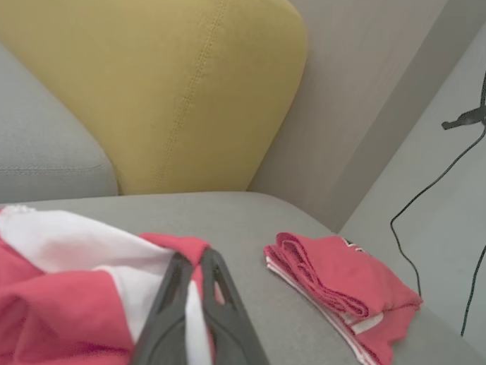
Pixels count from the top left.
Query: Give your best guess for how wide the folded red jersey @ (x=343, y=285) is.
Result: 161 millimeters
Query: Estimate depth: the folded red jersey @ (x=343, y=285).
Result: 376 millimeters
